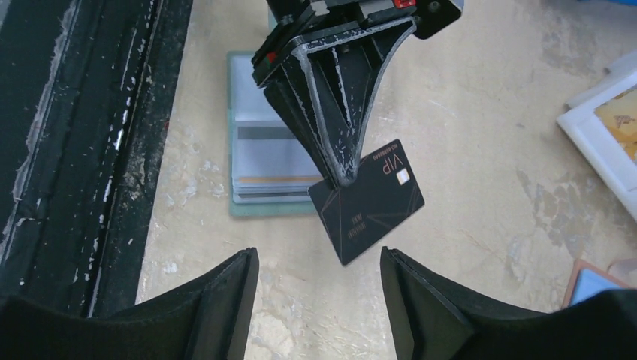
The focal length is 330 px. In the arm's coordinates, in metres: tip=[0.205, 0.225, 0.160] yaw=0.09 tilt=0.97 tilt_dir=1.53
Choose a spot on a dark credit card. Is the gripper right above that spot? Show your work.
Dark credit card: at (363, 209)
Going straight down, the gripper lands at: (286, 260)
Offset right in the image ~ 0.039 m
Offset up in the image ~ 0.033 m
Image right, in the arm's axes = (cos(yaw), sin(yaw)) = (cos(0.09), sin(0.09)) = (0.996, 0.090)
Image up, in the arm's axes = (-sin(yaw), cos(yaw)) = (-0.090, 0.996)
Move = offset right * image right + offset up * image up = 0.039 * (0.996, 0.090) + 0.033 * (-0.090, 0.996) = (0.036, 0.036) m
Target = tip + move = (0.205, 0.225) + (0.036, 0.036) = (0.241, 0.261) m
Distance to move = sqrt(0.036**2 + 0.036**2) = 0.051 m
Lined up (within 0.02 m)? 0.051 >= 0.02, so no
